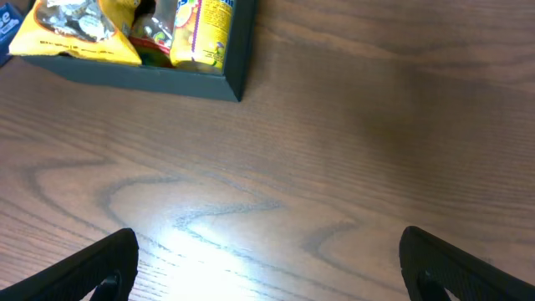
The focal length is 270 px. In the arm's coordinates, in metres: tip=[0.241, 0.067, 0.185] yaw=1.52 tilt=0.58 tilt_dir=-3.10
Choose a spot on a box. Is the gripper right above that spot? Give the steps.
Box: at (144, 78)
Where the gripper would land: (276, 210)
Offset right in the picture ≈ -0.127 m
Offset up in the picture ≈ 0.126 m
Picture right, in the arm's axes = (cos(yaw), sin(yaw)) = (cos(1.52), sin(1.52)) = (0.051, 0.999)
Picture up, in the arm's axes = (-sin(yaw), cos(yaw)) = (-0.999, 0.051)
Move = offset right × picture right + offset up × picture up = -0.127 × (0.051, 0.999) + 0.126 × (-0.999, 0.051) = (-0.132, -0.120) m
New position = tip + move = (0.241, 0.067) + (-0.132, -0.120) = (0.109, -0.053) m
Distance to move = √((-0.132)² + (-0.120)²) = 0.178 m
Lined up (within 0.02 m)? 0.178 ≥ 0.02, so no
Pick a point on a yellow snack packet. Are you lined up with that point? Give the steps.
Yellow snack packet: at (77, 28)
Where the gripper would land: (276, 210)
Offset right in the picture ≈ -0.176 m
Offset up in the picture ≈ 0.162 m
Picture right, in the arm's axes = (cos(yaw), sin(yaw)) = (cos(1.52), sin(1.52)) = (0.051, 0.999)
Picture up, in the arm's axes = (-sin(yaw), cos(yaw)) = (-0.999, 0.051)
Move = offset right × picture right + offset up × picture up = -0.176 × (0.051, 0.999) + 0.162 × (-0.999, 0.051) = (-0.171, -0.168) m
New position = tip + move = (0.241, 0.067) + (-0.171, -0.168) = (0.070, -0.101) m
Distance to move = √((-0.171)² + (-0.168)²) = 0.240 m
Lined up (within 0.02 m)? 0.240 ≥ 0.02, so no
